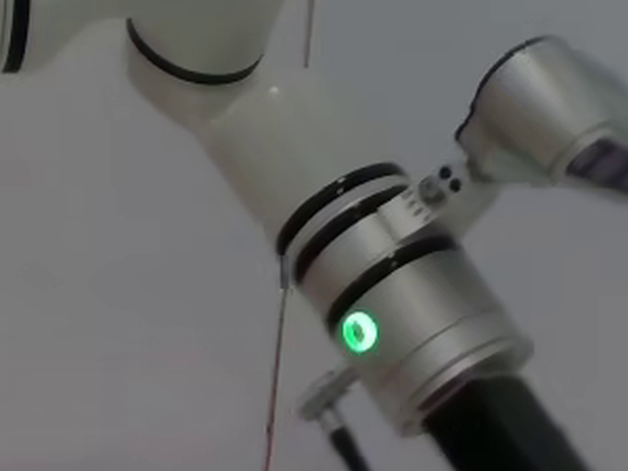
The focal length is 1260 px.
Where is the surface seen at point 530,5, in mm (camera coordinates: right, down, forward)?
(127, -135, 758)

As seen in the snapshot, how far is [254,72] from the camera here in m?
0.503

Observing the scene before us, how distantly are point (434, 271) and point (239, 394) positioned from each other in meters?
0.329

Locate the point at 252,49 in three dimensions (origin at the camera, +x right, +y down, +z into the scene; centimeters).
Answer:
(-2.4, -7.1, 48.5)

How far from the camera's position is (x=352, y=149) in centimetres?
49.6

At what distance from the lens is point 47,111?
0.732 meters

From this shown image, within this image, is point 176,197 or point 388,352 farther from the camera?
point 176,197

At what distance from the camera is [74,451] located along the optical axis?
2.514 ft

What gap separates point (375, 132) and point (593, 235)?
150mm

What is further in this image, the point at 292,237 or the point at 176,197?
the point at 176,197

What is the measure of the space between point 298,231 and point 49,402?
1.082 ft

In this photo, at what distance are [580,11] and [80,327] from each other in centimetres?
35.1

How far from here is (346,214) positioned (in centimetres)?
47.8

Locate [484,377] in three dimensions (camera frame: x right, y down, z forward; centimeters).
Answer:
(6.1, 5.1, 45.0)

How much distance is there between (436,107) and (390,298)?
31.7 cm

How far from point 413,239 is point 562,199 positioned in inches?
12.93

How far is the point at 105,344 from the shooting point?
758 millimetres

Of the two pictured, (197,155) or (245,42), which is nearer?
(245,42)

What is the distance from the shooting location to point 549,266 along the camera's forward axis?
2.575ft

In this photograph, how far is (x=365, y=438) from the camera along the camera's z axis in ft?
2.587

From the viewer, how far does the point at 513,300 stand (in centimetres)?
78.6
